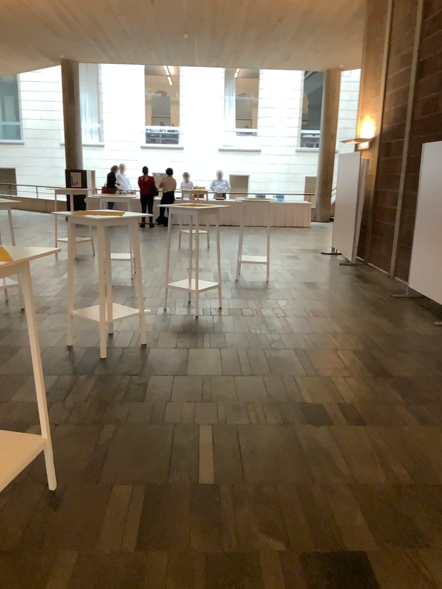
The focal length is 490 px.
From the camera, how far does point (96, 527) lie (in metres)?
2.15

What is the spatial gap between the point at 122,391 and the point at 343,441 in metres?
1.56

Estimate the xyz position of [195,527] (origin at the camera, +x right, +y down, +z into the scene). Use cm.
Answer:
(-12, 104, 217)

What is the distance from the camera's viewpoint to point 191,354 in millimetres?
4211

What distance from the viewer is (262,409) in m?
3.27

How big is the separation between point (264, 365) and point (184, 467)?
1545mm

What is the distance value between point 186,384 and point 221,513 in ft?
4.71

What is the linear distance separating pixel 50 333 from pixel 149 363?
1.26 m

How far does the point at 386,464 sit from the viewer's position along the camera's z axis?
268cm

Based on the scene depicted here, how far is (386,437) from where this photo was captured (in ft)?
9.70

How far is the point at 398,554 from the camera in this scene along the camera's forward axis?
6.70ft

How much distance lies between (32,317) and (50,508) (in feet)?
2.96

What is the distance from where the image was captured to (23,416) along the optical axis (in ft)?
10.2

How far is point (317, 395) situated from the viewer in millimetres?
3492

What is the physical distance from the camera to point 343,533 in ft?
7.05

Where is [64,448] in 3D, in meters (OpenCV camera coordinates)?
(-0.89, 0.88, 2.75)

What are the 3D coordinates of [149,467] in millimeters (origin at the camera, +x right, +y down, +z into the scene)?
(-384, 926, 2600)
